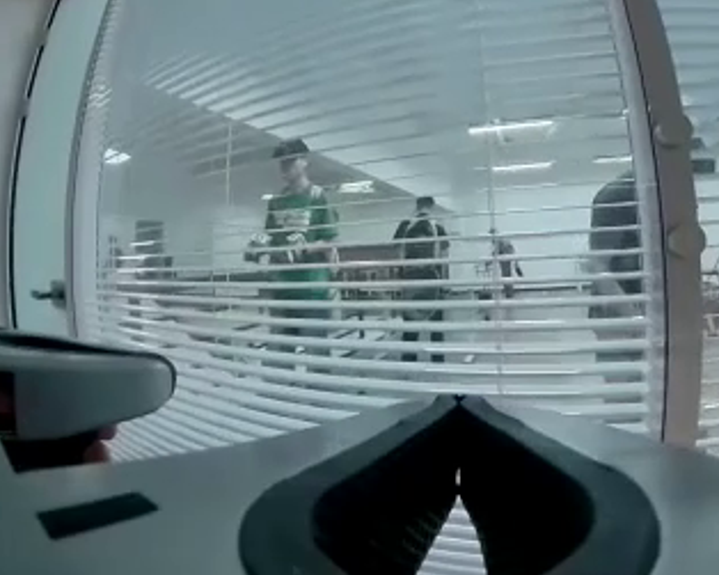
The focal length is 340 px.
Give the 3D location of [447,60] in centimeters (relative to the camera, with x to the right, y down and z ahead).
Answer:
(7.8, -22.2, 28.5)

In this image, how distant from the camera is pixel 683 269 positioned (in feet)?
0.661

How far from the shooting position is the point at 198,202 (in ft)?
1.559

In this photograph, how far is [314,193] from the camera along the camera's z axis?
37.8 cm

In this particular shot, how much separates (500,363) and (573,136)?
21.7 centimetres

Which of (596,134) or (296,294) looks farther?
(296,294)

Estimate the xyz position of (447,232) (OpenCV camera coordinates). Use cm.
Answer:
(8.0, -5.0, 31.0)

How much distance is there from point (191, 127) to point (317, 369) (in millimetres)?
386

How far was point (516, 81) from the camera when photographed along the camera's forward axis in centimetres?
25.6

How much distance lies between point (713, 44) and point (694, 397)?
0.327 metres

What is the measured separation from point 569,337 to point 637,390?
7.9 centimetres

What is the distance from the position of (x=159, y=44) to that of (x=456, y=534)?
0.854 m

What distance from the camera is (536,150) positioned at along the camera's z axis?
257 mm

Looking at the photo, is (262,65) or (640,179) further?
(262,65)

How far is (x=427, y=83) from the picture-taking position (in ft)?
0.980

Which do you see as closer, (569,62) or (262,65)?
(569,62)

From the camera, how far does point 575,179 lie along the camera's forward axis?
0.244 meters

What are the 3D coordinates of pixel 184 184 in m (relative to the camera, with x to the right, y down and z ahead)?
(-0.261, -0.140, 0.489)

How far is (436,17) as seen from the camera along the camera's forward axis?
28.4 cm

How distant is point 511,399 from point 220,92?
1.711 ft

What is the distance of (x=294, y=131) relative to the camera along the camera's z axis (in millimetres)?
383
